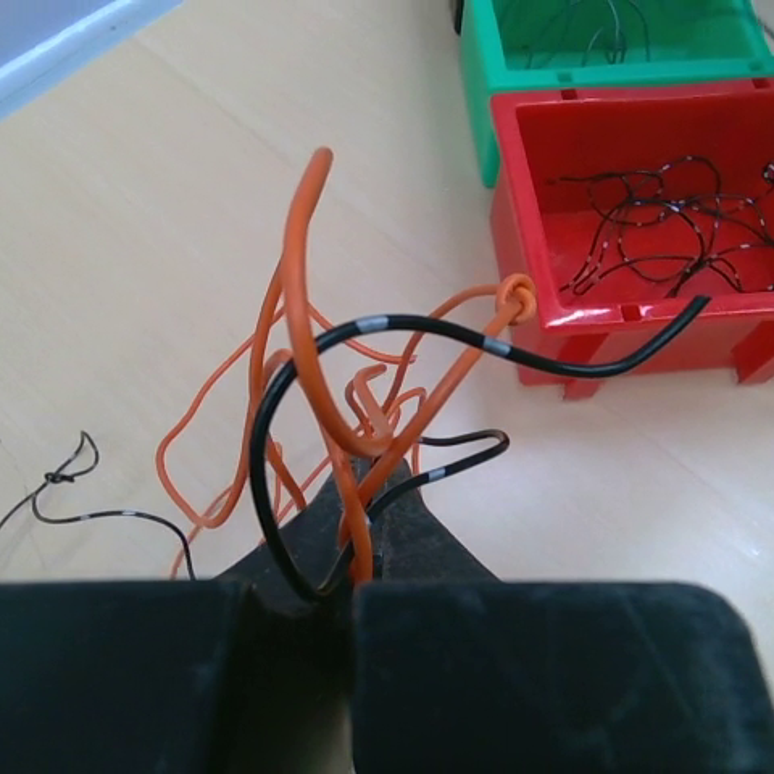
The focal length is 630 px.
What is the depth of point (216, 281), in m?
0.327
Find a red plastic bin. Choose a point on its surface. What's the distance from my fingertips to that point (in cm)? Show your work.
Where the fingertips would meet: at (376, 464), depth ≈ 14.9 cm
Red plastic bin: at (578, 133), depth ≈ 29.0 cm
Ahead = object depth − fingertip depth = 29.0 − 14.9 = 14.1 cm
Right of the fingertips ≈ 8.7 cm
Down from the fingertips ≈ -13.8 cm
Total distance = √(ahead² + right² + down²) = √(14.1² + 8.7² + (-13.8)²) = 21.6 cm
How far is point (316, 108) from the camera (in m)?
0.371
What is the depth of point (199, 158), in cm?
35.6
